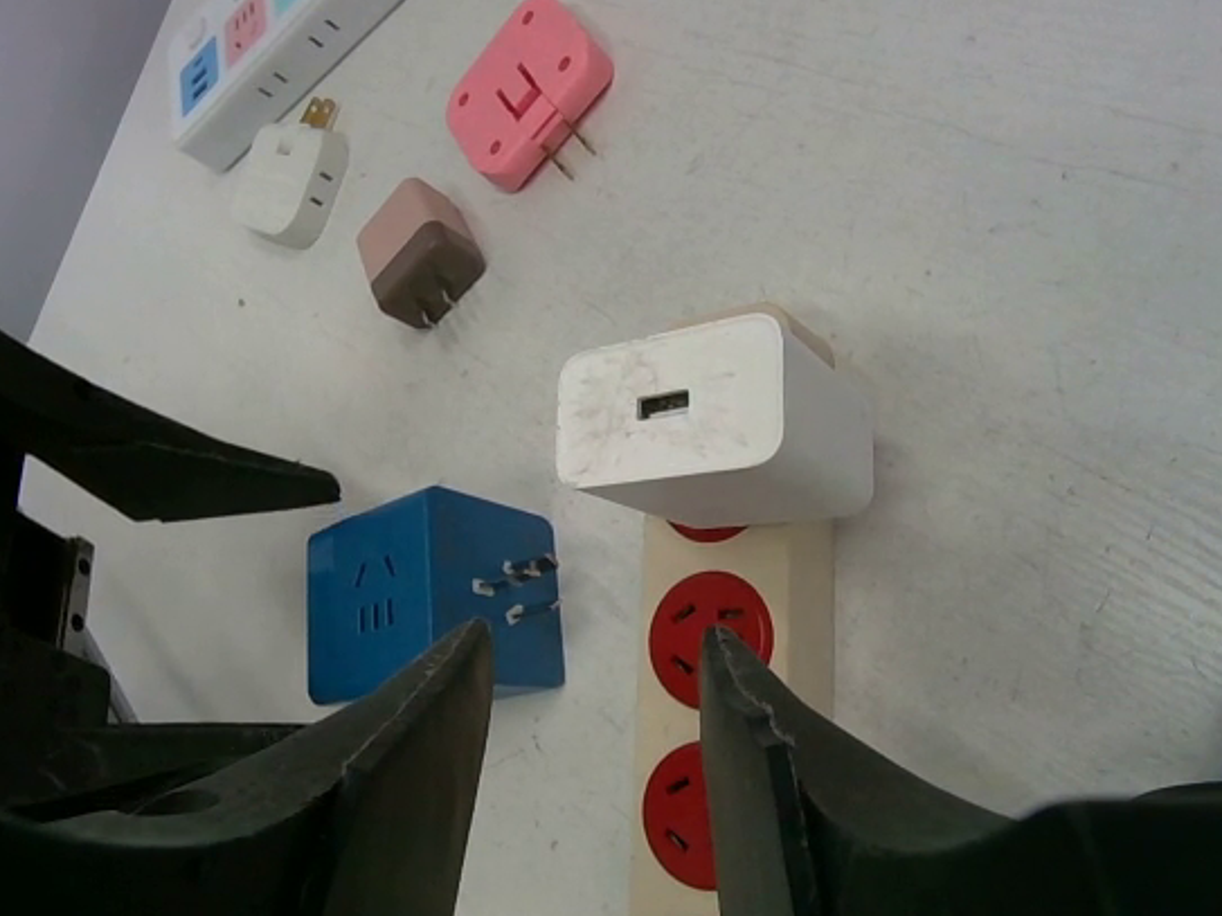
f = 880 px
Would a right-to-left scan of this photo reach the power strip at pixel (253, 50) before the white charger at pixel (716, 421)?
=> No
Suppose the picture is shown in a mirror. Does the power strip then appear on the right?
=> Yes
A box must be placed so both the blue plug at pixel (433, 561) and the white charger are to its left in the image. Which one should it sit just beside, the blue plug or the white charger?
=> The white charger
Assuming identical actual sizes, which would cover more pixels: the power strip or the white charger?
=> The white charger
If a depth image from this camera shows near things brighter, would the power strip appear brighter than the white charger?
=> No
